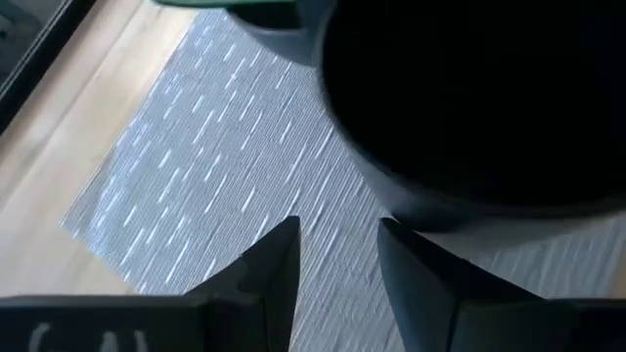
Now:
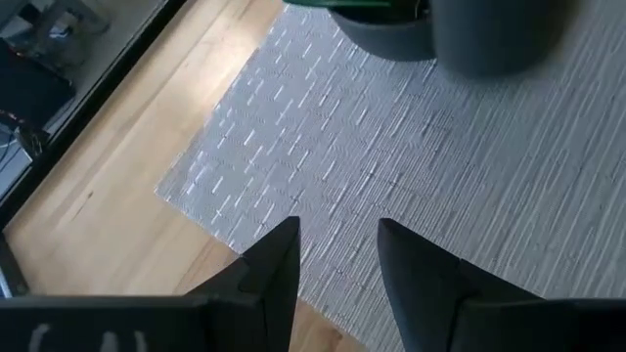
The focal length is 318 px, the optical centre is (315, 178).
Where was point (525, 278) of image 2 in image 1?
hidden
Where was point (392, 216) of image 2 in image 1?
[316, 255]
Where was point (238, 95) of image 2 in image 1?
[153, 107]
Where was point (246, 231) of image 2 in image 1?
[160, 272]
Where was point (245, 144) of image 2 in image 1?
[159, 167]
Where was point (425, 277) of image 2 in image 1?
on the gripper
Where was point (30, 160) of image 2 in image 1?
out of view
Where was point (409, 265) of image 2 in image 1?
on the gripper
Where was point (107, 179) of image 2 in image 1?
[9, 209]
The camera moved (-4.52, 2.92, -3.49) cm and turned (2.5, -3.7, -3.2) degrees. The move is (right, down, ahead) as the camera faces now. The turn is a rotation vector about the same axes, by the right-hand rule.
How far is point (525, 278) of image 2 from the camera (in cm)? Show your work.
Match in image 1: hidden, so can't triangulate
Estimated depth ≈ 18.5 cm
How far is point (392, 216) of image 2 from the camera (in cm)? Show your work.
Match in image 1: (316, 255)
Lens distortion: small
With the camera's turn undone = (316, 255) rotated by (-2.5, 3.7, 3.2) degrees = (332, 271)
Parallax in x = 332 - 392 = -60 px
Pixels from centre = 332 - 315 = 17 px
Depth = (focal length × move right - pixels from centre × move ahead) / parallax = (318 × (-4.52) - 17 × (-3.49)) / (-60) = (-1437.36 - (-59.33)) / (-60) = -1378.03 / (-60) = 23.0 cm
